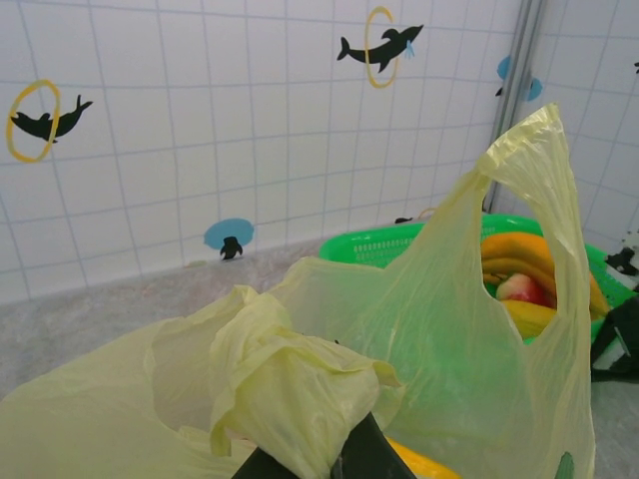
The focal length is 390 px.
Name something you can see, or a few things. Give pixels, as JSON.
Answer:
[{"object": "plastic bag", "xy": [301, 390]}]

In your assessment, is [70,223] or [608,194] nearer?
[70,223]

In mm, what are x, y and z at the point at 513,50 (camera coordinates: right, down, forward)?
(410, -401, 812)

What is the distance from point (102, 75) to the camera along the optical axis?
508 millimetres

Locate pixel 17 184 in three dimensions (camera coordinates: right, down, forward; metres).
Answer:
(-0.399, -0.076, 0.513)

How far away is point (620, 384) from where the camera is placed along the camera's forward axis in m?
0.443

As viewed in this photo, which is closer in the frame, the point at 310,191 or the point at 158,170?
the point at 158,170

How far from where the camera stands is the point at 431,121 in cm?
80.0

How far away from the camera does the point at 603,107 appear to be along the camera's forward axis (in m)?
0.712

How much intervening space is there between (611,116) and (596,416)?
0.562 meters

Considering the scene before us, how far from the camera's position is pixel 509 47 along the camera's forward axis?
81.5cm

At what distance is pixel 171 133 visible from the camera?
0.578 m

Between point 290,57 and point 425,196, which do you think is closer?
point 290,57

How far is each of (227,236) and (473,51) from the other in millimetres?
606

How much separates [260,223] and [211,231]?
0.089m

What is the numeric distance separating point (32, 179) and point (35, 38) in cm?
17.5

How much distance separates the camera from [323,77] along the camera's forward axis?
25.68 inches

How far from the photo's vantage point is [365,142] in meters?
0.747
